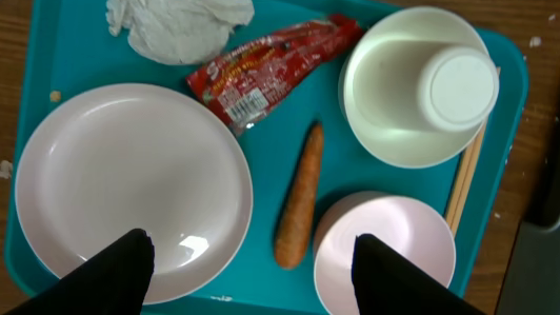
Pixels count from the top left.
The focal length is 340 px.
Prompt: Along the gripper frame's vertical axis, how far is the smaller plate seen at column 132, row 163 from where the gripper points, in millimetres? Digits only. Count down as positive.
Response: 81

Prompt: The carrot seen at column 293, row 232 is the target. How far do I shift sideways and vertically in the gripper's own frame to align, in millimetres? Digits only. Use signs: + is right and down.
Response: [33, 133]

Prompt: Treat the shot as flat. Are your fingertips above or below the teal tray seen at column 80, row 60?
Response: below

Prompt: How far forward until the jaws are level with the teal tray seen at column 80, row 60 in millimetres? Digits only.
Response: 195

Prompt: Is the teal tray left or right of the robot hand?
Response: left

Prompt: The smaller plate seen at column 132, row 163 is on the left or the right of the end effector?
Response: left

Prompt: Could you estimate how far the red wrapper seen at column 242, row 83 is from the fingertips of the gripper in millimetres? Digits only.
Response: 181

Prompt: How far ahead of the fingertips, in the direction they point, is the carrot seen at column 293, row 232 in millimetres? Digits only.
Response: 147

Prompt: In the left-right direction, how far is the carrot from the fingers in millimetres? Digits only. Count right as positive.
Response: 33

